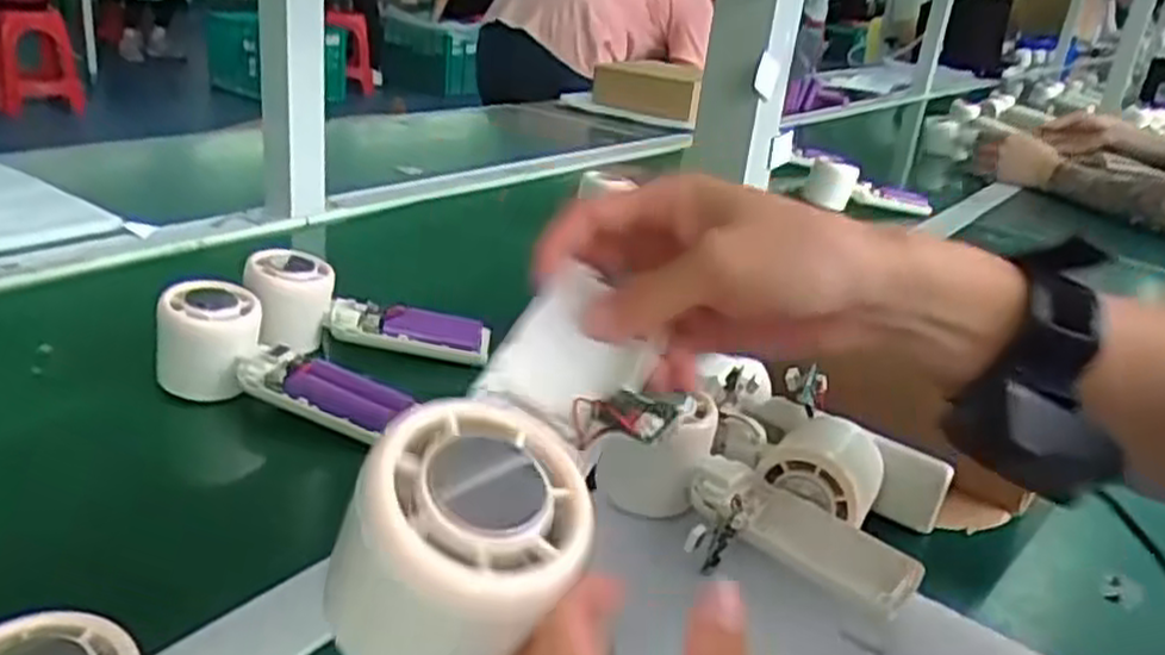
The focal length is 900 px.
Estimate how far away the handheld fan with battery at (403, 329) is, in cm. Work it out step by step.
Edges: (243, 285), (489, 350)
True size ≈ 16.9 cm
Size in the image = √((489 - 243)² + (350 - 285)²) = 254 px
Distance = focal length · true size / size in the image = 900 · 16.9 / 254 = 59.9 cm
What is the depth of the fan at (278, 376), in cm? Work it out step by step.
Edges: (155, 337), (414, 400)
True size ≈ 15.5 cm
Size in the image = √((414 - 155)² + (400 - 337)²) = 267 px
Distance = focal length · true size / size in the image = 900 · 15.5 / 267 = 52.2 cm
